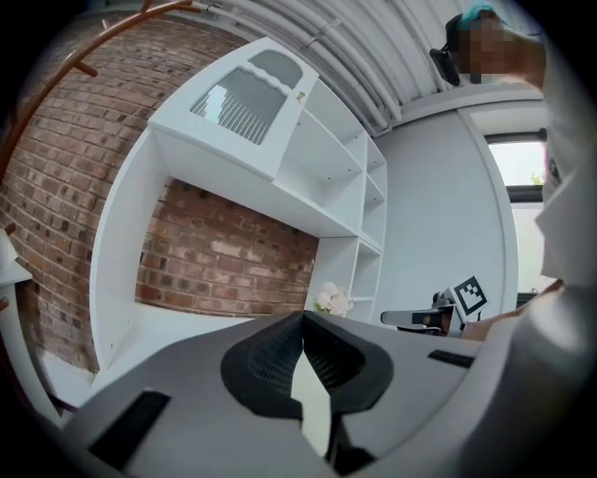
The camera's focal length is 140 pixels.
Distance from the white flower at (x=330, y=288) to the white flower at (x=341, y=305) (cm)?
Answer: ~7.2 cm
